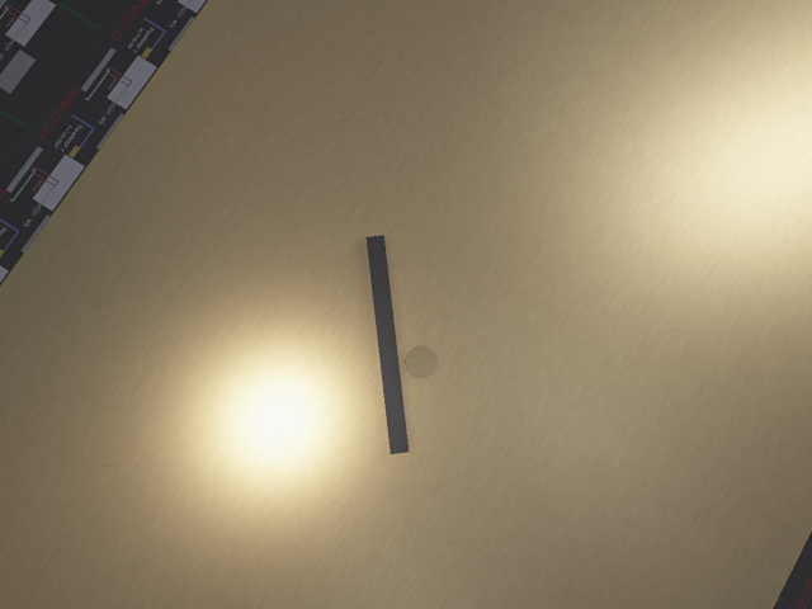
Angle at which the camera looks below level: 84 deg
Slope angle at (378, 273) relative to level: 0 deg
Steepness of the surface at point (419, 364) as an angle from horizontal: 0 deg
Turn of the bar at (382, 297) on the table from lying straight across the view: 83 deg
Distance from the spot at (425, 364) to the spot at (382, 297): 61 mm
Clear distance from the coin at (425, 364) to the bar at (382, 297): 5 mm
